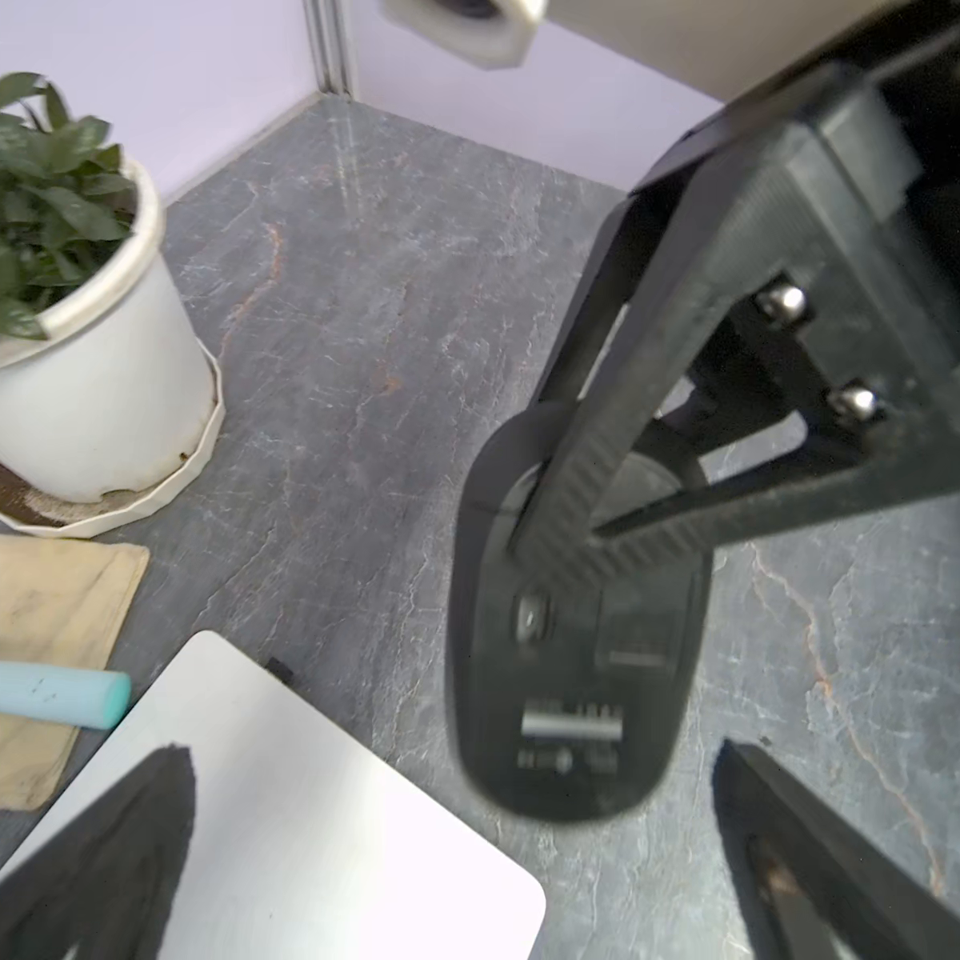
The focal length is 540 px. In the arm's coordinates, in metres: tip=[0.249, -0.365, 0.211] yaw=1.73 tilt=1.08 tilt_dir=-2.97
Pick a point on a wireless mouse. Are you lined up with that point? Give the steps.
Wireless mouse: pixel (574, 690)
Going straight down, the gripper lands at: (452, 839)
Gap right in the image ~ 0.026 m
Gap up in the image ~ 0.015 m
Image right, in the arm's axes = (cos(yaw), sin(yaw)) = (cos(1.73), sin(1.73)) = (-0.159, 0.987)
Image up, in the arm's axes = (-sin(yaw), cos(yaw)) = (-0.987, -0.159)
Move = gap right * image right + gap up * image up = 0.026 * (-0.159, 0.987) + 0.015 * (-0.987, -0.159) = (-0.019, 0.023) m
New position = tip + move = (0.249, -0.365) + (-0.019, 0.023) = (0.230, -0.342) m
Length of the move = sqrt((-0.019)**2 + 0.023**2) = 0.030 m
Lined up (within 0.02 m)? 0.030 >= 0.02, so no
